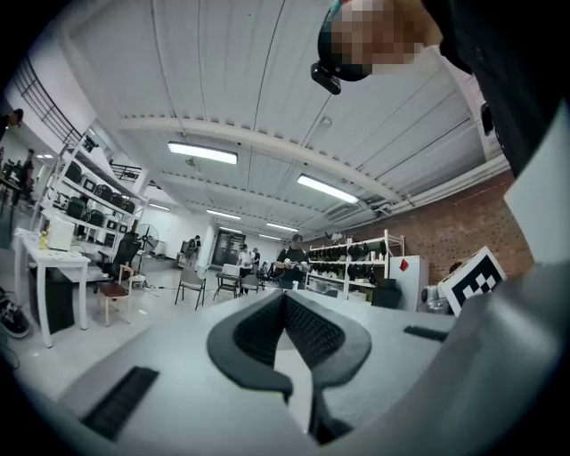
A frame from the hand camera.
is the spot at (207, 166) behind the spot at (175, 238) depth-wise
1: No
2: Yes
1

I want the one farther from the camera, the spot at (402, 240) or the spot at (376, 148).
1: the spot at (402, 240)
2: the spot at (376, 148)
1

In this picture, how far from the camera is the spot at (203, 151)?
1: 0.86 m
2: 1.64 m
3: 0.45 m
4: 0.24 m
2

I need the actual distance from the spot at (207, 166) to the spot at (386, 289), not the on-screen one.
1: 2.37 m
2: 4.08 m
2

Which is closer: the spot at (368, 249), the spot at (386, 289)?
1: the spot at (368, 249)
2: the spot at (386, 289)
2

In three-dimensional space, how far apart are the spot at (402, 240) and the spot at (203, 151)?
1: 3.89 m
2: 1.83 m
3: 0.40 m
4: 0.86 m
1

